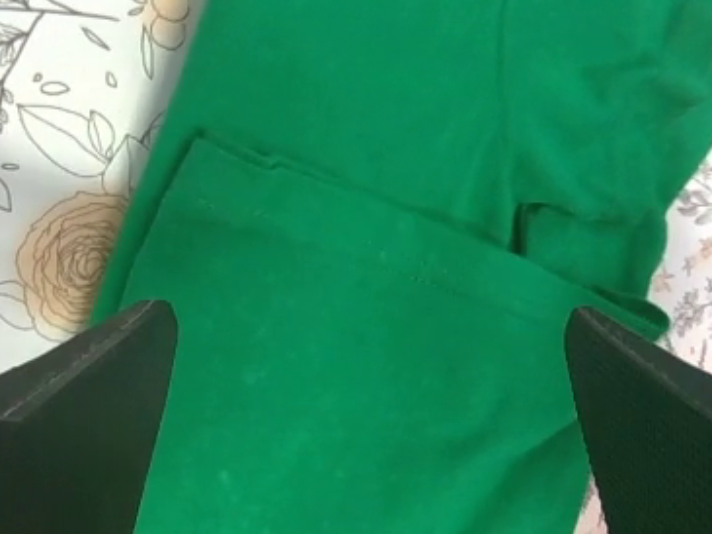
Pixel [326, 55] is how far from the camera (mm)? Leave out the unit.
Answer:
217
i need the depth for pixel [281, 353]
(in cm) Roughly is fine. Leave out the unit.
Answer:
23
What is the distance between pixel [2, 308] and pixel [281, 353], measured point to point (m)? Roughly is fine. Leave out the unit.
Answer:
0.08
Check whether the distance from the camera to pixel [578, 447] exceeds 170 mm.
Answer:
Yes
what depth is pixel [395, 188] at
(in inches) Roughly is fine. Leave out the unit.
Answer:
9
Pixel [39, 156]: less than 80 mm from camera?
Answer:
No
